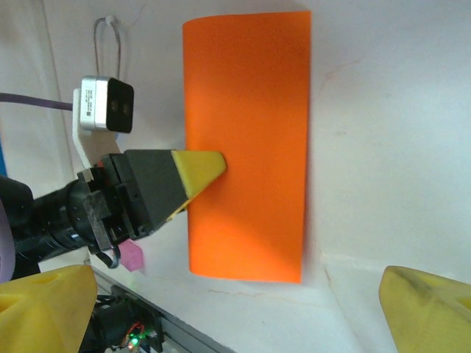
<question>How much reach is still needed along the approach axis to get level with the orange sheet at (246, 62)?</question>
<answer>154 mm</answer>
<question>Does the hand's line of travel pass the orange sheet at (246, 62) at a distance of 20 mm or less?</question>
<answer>no</answer>
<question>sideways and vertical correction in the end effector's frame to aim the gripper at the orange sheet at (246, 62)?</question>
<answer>6 mm right, 53 mm up</answer>
